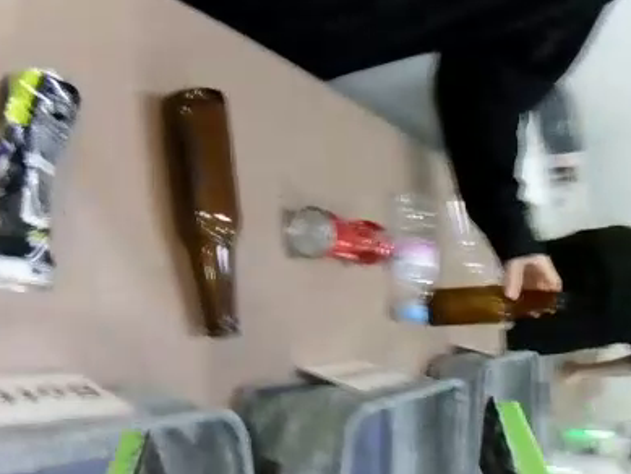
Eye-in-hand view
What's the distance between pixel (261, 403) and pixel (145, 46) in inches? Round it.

13

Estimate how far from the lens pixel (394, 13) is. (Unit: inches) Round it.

23

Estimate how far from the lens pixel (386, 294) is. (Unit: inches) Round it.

29

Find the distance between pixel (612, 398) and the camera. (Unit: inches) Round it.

114

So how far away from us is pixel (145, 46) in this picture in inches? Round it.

18

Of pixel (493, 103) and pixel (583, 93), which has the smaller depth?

pixel (493, 103)

